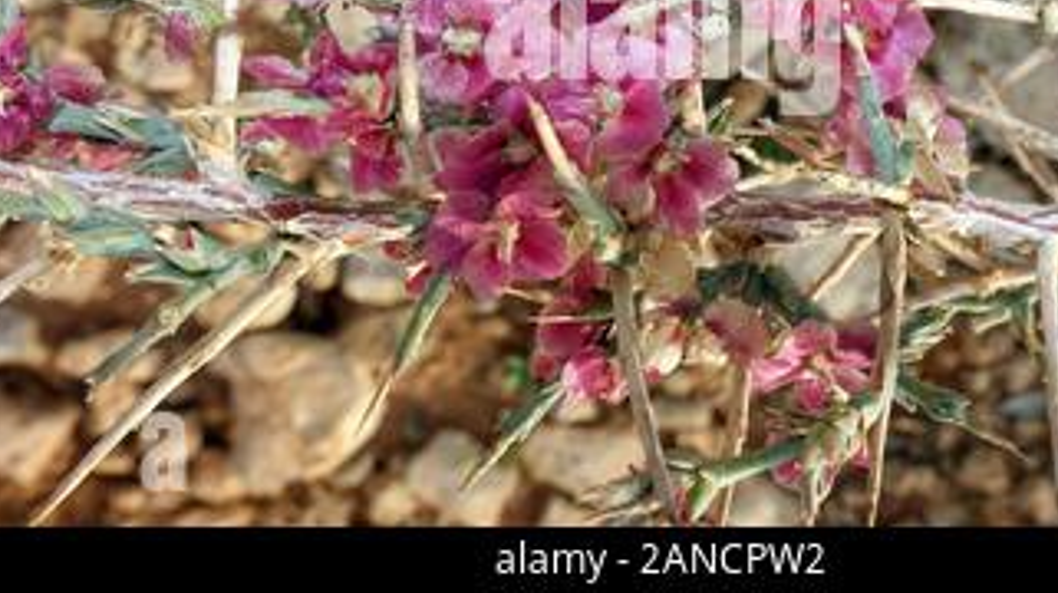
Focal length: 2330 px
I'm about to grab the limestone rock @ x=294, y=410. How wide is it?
0.7 inches

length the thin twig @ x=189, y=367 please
1.1 inches

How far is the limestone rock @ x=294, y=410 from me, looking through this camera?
11.4 inches

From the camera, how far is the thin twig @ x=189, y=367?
6.0 inches

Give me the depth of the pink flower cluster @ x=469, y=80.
6.3 inches

